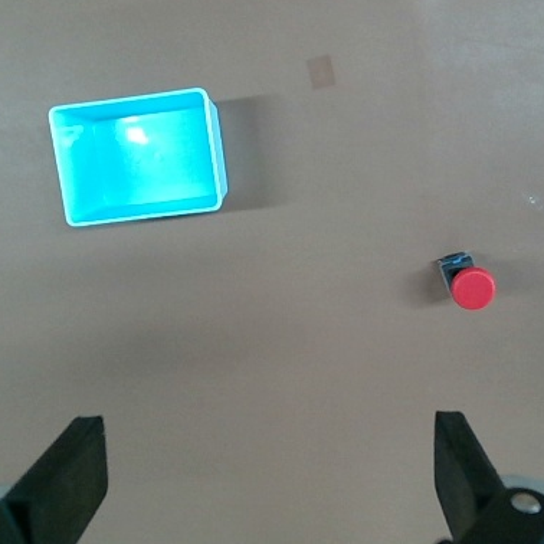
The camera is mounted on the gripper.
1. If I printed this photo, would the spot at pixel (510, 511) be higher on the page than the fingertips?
No.
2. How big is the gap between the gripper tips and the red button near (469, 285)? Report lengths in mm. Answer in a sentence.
The Euclidean distance from the gripper fingertips to the red button near (469, 285) is 361 mm.
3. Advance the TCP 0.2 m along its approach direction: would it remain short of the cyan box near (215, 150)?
Yes
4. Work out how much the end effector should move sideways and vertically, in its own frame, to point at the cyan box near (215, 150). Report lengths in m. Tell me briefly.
You'd move 0.073 m left and 0.091 m up.
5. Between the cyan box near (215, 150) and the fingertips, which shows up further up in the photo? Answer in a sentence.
The cyan box near (215, 150) is further up in the photo.
